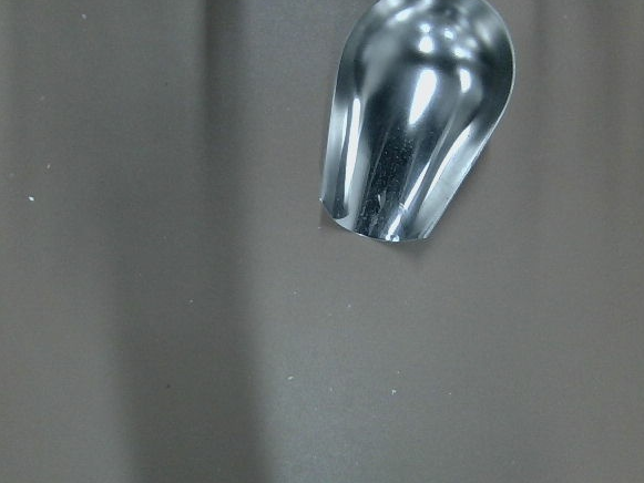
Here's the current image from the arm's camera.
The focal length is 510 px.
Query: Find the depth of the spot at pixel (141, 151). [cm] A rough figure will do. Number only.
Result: 32
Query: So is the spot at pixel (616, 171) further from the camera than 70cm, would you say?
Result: No.
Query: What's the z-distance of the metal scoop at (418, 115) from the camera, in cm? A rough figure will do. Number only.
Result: 29
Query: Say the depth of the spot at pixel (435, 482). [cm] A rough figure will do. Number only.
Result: 34
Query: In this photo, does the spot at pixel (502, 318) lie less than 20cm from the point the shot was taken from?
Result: No.
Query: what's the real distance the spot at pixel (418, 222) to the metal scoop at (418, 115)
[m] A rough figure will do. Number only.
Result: 0.06
